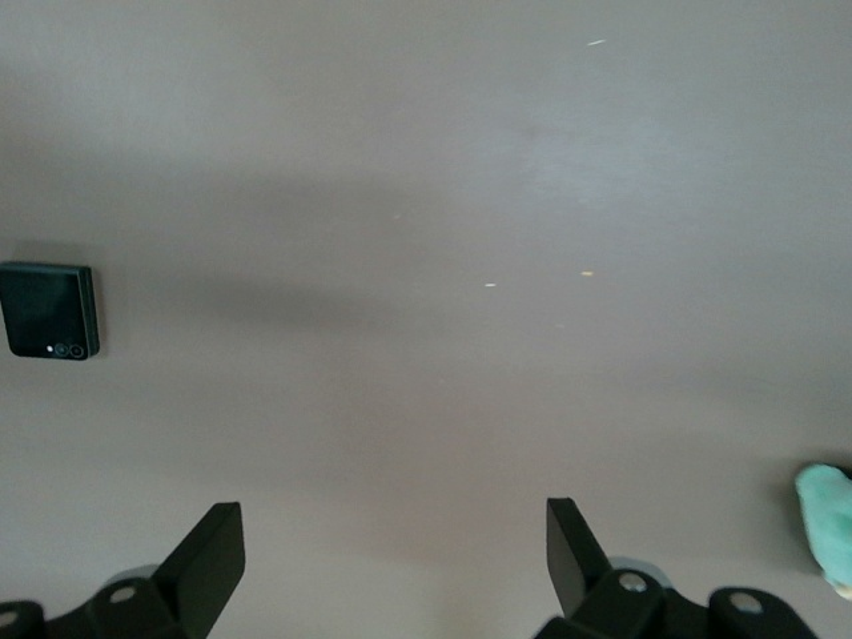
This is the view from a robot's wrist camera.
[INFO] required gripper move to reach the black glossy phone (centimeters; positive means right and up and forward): (-31, 5, 28)
